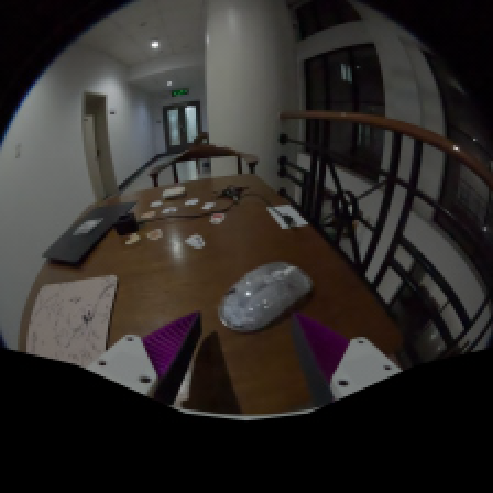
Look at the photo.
Quick check: the translucent grey mouse wider than 0.1 metres? Yes or no?
No
Which one is more distant from the lens: the brown wooden top rail at (300, 115) or the doorway at (181, 122)?
doorway
